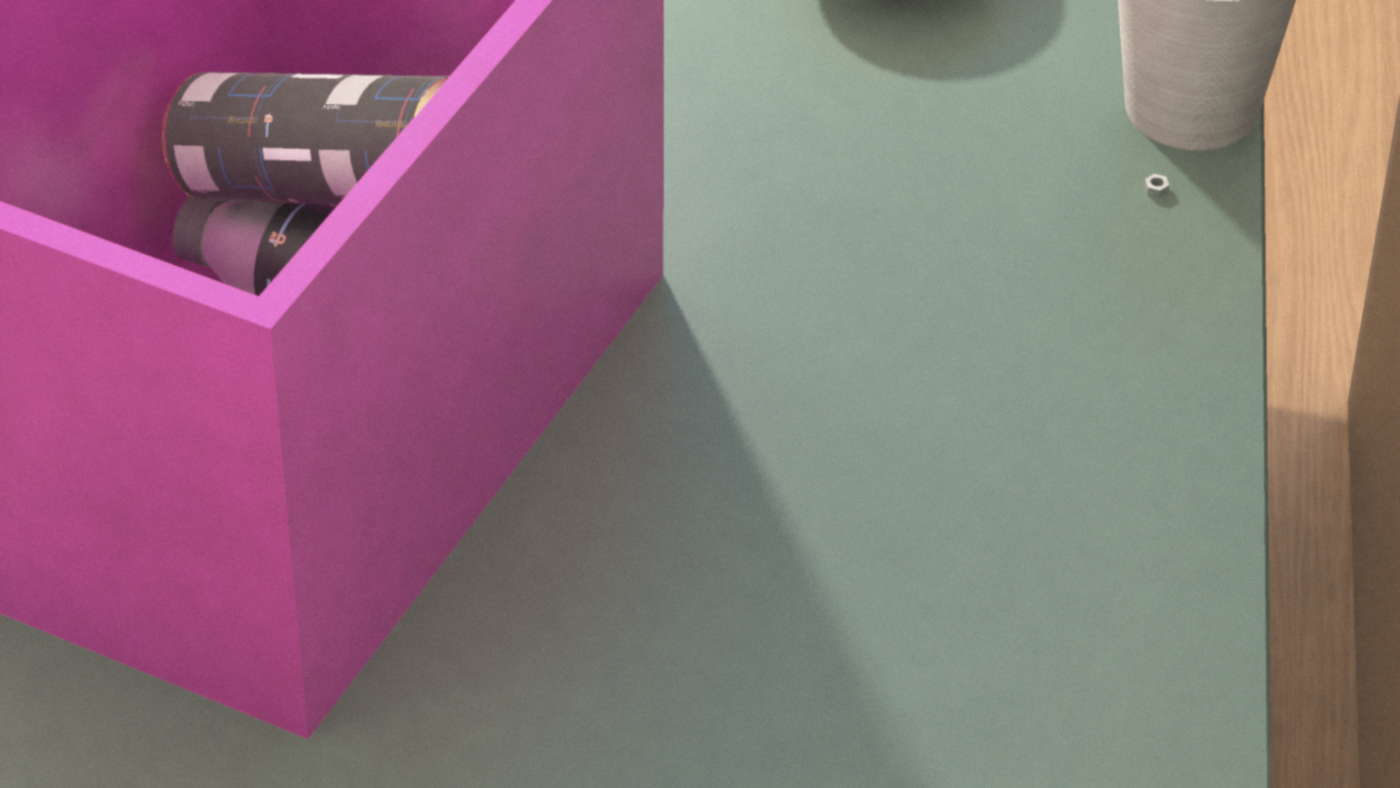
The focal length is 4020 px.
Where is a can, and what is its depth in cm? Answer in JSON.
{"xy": [285, 132], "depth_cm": 162.9}
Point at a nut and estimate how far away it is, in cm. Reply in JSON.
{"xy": [1155, 182], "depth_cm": 179.8}
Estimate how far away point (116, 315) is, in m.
1.447
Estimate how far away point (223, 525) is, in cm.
149.9
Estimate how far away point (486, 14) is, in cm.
168.5
